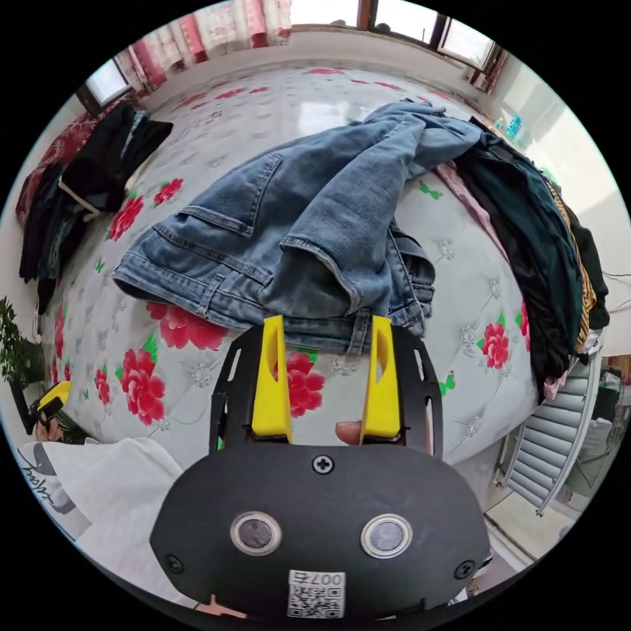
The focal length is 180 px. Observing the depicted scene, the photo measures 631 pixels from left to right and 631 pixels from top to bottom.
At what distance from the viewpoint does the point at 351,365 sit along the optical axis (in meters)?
0.218

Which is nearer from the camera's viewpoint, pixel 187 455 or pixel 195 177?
pixel 187 455

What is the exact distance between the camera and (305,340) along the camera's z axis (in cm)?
21.3

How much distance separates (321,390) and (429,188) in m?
0.409

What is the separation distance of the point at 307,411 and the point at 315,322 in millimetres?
111

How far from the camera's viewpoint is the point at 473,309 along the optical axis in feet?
0.754

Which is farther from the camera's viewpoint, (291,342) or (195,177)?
(195,177)

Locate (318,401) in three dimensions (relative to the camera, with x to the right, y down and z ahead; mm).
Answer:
(4, 98, 213)

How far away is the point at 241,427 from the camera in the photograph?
2.33 inches

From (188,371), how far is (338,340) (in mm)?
212

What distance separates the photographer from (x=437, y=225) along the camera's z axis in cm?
24.9

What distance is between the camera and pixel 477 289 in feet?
0.769

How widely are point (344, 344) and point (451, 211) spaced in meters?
0.330

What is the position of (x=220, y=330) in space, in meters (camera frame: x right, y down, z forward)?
(-0.127, 0.012, 0.227)

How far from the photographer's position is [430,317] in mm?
227

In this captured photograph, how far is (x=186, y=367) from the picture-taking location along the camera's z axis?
0.725 feet

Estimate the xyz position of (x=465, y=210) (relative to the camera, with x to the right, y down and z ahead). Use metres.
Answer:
(0.304, -0.225, 0.256)

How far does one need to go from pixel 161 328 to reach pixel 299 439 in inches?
10.33

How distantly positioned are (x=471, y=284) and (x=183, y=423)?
50.6 cm

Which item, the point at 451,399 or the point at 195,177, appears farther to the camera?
the point at 195,177

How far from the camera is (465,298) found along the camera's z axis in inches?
9.12
